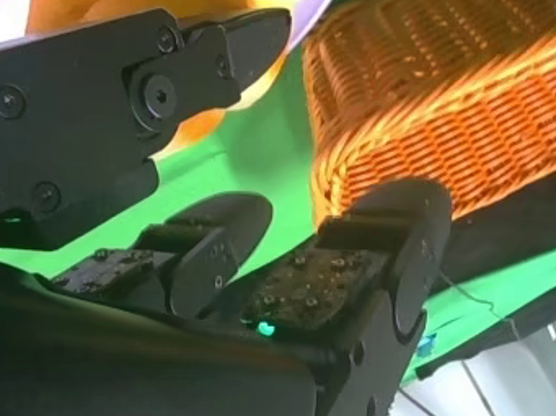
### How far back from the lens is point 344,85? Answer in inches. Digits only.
10.8

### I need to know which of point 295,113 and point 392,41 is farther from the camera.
point 295,113

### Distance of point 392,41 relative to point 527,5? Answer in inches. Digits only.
2.4

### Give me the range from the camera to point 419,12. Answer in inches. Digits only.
11.3

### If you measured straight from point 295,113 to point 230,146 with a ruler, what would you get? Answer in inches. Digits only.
1.7

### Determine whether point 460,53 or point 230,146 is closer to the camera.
point 460,53

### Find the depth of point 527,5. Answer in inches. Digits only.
10.6

